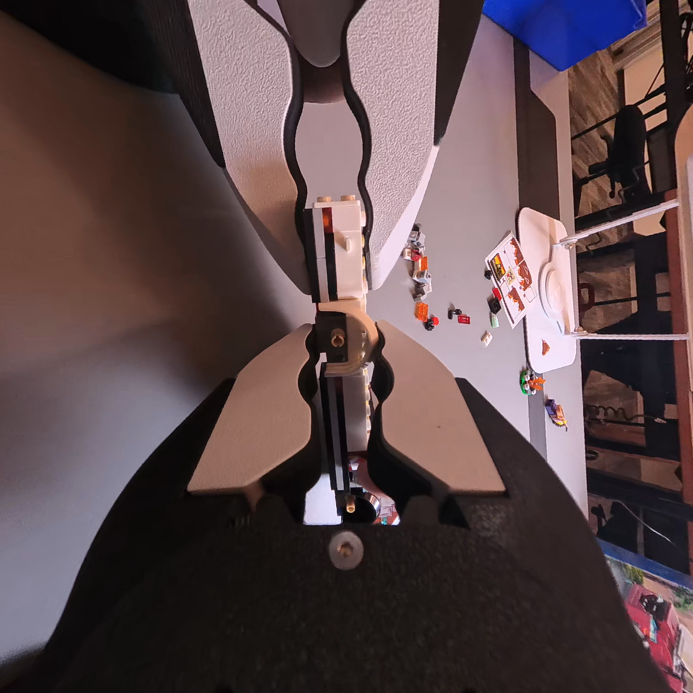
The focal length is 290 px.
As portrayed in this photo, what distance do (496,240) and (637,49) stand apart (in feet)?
17.41

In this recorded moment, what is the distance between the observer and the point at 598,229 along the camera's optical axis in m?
0.38

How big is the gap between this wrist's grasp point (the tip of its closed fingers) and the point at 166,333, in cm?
9.7

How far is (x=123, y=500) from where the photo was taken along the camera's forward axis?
0.06 m

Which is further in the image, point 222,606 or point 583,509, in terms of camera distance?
point 583,509

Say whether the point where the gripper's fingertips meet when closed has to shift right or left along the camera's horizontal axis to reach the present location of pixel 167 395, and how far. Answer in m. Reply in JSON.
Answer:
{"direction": "left", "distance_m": 0.096}

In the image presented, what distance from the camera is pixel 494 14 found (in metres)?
0.36

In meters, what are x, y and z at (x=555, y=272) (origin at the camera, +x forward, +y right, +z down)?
(0.418, 0.300, -0.107)

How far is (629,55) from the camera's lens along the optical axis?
330.3cm

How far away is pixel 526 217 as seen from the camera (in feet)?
1.30

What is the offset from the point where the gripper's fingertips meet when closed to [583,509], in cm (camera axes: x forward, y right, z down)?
(33.9, 39.4, 27.8)

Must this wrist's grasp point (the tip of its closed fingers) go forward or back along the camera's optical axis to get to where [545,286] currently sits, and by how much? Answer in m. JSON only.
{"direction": "forward", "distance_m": 0.263}

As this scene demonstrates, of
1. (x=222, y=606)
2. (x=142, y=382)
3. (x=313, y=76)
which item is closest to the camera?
(x=222, y=606)

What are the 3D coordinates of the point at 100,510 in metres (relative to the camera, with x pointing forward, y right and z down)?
(0.138, -0.117, 0.078)

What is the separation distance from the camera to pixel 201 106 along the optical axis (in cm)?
9.1

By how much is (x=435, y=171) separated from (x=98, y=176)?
0.907 feet

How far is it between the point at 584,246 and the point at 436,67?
10.952 ft

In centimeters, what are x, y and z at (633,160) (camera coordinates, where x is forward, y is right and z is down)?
(170.9, 168.6, -109.6)

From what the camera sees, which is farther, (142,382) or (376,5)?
(142,382)

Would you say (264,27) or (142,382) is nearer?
(264,27)

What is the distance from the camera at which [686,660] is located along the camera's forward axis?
1.111 feet

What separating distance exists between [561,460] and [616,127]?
240.0 cm

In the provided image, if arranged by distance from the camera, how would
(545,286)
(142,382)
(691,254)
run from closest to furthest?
(142,382) → (691,254) → (545,286)

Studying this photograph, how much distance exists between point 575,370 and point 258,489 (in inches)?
22.85

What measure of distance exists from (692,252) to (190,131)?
0.45 m

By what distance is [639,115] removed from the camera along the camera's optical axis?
1.69 m

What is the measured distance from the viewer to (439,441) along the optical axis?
7.3cm
